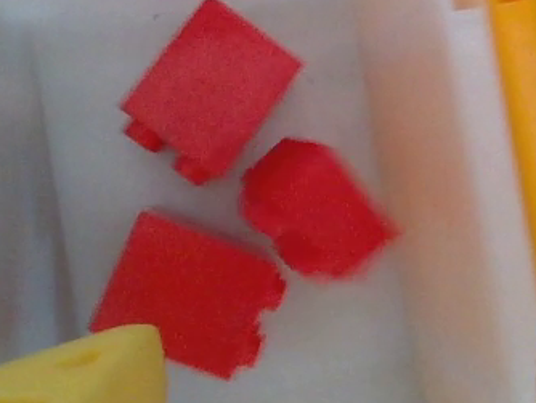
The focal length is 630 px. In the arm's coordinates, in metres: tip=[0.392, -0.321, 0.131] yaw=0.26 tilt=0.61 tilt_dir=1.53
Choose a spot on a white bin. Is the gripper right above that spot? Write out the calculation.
White bin: pixel (435, 21)
Where the gripper would land: (289, 286)
Offset right in the picture ~ 0.027 m
Offset up in the picture ~ 0.061 m
Picture right, in the arm's axes = (cos(yaw), sin(yaw)) = (cos(0.26), sin(0.26)) = (0.966, 0.257)
Picture up, in the arm's axes = (-sin(yaw), cos(yaw)) = (-0.257, 0.966)
Move = offset right * picture right + offset up * picture up = 0.027 * (0.966, 0.257) + 0.061 * (-0.257, 0.966) = (0.010, 0.066) m
New position = tip + move = (0.392, -0.321) + (0.010, 0.066) = (0.402, -0.255) m
Distance to move = sqrt(0.010**2 + 0.066**2) = 0.067 m
Lined up (within 0.02 m)? 0.067 >= 0.02, so no
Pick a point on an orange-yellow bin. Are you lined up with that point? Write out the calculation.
Orange-yellow bin: pixel (522, 135)
Where the gripper would land: (289, 286)
Offset right in the picture ~ 0.042 m
Offset up in the picture ~ 0.035 m
Picture right, in the arm's axes = (cos(yaw), sin(yaw)) = (cos(0.26), sin(0.26)) = (0.966, 0.257)
Picture up, in the arm's axes = (-sin(yaw), cos(yaw)) = (-0.257, 0.966)
Move = offset right * picture right + offset up * picture up = 0.042 * (0.966, 0.257) + 0.035 * (-0.257, 0.966) = (0.032, 0.045) m
New position = tip + move = (0.392, -0.321) + (0.032, 0.045) = (0.424, -0.276) m
Distance to move = sqrt(0.032**2 + 0.045**2) = 0.055 m
Lined up (within 0.02 m)? 0.055 >= 0.02, so no
